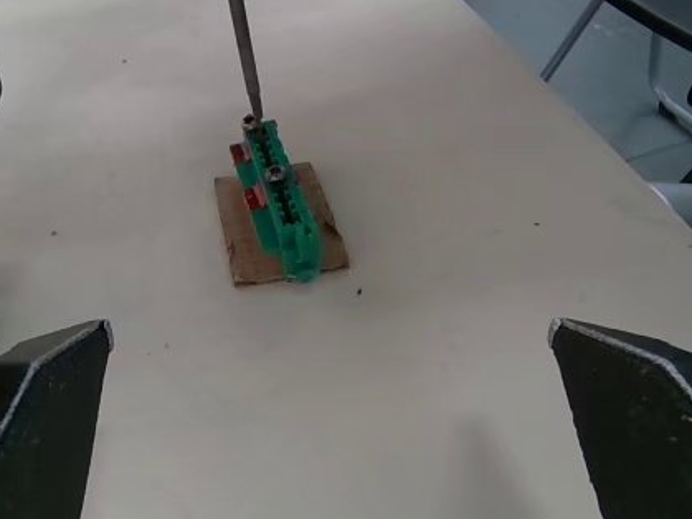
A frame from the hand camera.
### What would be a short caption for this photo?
Gripper facing a small part on a tabletop

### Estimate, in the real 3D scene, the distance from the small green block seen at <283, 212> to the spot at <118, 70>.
The distance is about 10.7cm.

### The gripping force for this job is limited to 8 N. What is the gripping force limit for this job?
8 N

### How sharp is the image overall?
It is somewhat soft and grainy, with little fine detail.

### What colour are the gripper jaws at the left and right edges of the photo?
Black or dark grey

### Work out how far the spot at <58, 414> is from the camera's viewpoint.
7.6cm.

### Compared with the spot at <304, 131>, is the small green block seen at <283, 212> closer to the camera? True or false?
true

